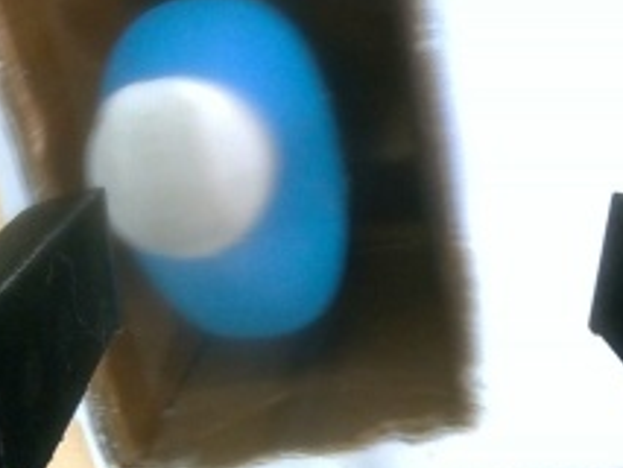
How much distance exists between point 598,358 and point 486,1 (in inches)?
7.01

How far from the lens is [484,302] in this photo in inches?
12.34

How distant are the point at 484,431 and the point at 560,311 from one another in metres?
0.075

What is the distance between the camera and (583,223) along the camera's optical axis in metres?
0.297

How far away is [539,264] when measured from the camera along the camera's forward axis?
0.305 metres

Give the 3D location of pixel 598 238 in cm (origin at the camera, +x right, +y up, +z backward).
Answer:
(13.3, -0.2, -29.8)

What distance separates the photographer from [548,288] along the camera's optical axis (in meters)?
0.307

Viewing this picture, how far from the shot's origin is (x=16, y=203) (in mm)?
330

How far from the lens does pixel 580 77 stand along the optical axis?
0.916 feet

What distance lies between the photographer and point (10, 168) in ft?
1.058

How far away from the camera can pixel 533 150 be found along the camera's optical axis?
290 mm

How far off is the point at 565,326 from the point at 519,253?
0.044m

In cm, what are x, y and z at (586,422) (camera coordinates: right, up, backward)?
(13.7, -9.4, -32.5)

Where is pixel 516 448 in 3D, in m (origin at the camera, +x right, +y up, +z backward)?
(0.105, -0.110, -0.334)

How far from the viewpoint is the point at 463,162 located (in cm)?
29.5
